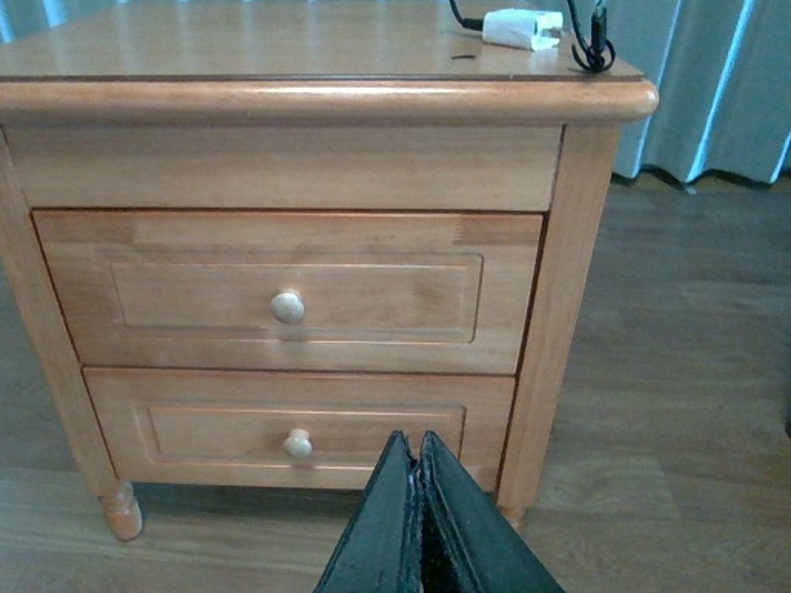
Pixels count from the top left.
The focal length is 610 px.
### how long the drawer located at (160, 289) is, in centimetres?
36.8cm

